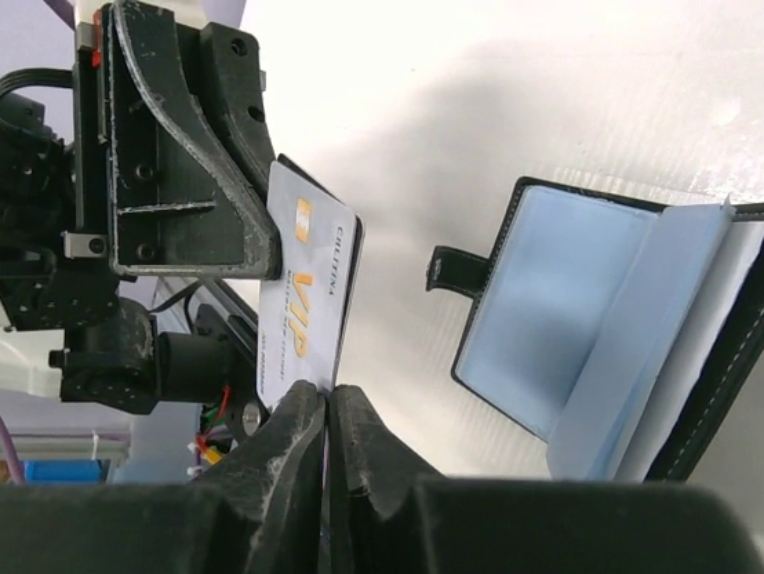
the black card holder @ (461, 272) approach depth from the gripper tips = 4.4in
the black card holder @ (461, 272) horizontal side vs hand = right
